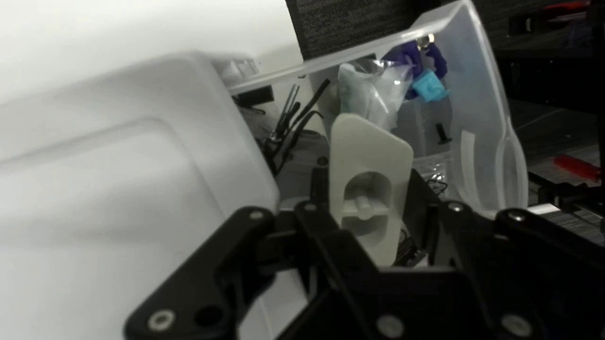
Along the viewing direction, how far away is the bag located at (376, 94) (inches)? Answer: 6.6
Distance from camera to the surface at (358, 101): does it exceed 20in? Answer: no
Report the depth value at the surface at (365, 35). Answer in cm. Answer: 100.9
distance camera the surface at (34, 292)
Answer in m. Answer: 0.147
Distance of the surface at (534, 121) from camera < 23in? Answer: no
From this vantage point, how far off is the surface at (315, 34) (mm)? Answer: 1005
